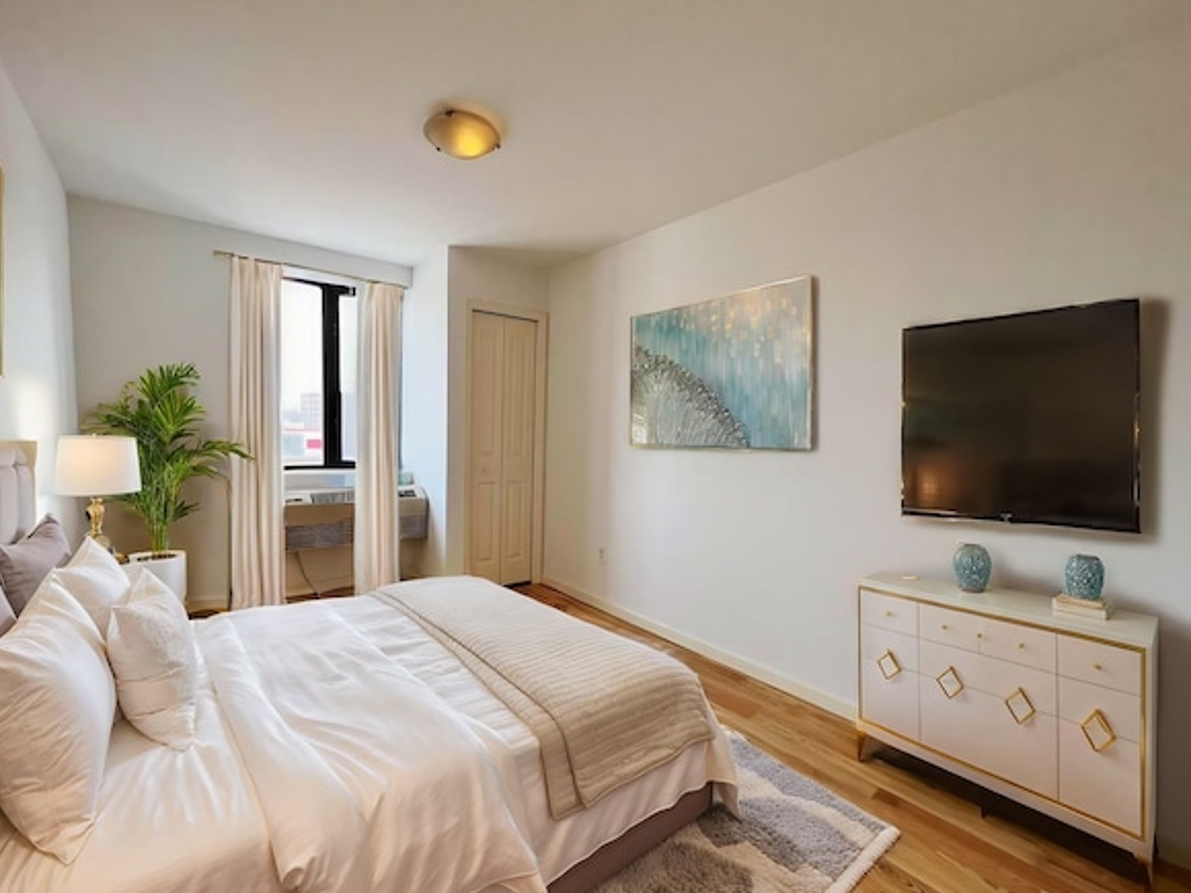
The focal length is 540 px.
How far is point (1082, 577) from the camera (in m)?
1.769
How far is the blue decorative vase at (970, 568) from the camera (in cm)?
202.9
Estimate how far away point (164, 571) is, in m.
3.068
